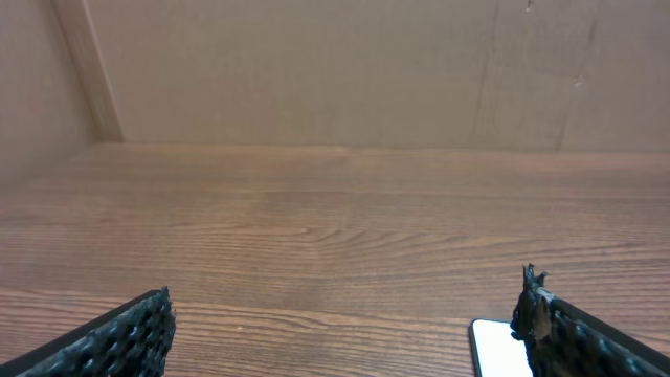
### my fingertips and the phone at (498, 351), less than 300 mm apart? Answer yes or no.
Yes

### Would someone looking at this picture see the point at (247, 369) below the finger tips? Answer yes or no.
Yes

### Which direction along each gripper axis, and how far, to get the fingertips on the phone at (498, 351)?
Right by 128 mm, down by 157 mm and forward by 110 mm

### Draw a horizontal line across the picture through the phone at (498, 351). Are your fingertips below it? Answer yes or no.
No

